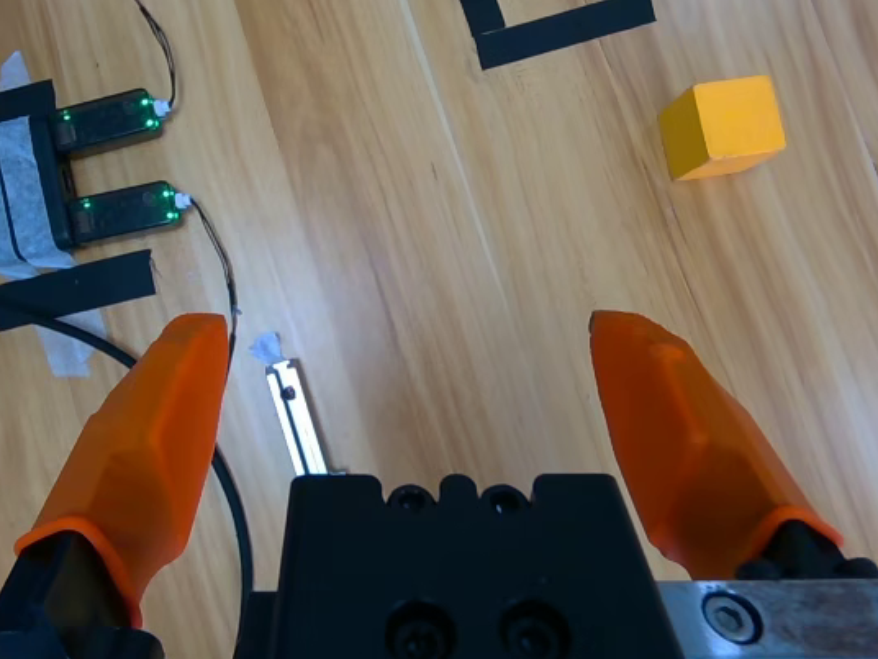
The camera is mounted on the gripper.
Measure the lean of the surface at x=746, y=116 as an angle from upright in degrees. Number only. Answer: 89
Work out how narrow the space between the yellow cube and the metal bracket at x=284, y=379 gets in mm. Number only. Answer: 221
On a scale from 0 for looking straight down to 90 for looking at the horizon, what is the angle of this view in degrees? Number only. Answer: 6
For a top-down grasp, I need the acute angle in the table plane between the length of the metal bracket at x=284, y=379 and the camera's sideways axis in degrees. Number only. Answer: 72
